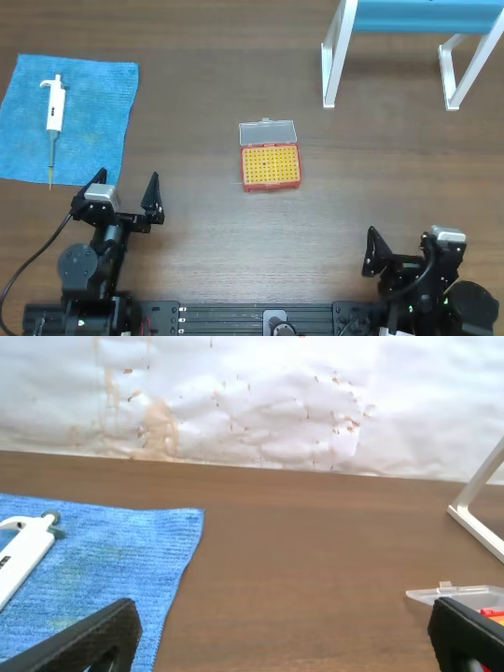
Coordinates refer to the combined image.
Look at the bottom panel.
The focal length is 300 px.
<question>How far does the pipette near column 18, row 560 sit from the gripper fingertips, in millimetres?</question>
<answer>It measures 334 mm.</answer>
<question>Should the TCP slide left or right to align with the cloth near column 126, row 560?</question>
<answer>Left, as far as I can tell.</answer>
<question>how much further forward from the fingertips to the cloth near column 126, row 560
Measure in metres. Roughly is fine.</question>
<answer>The cloth near column 126, row 560 is 0.20 m ahead.</answer>
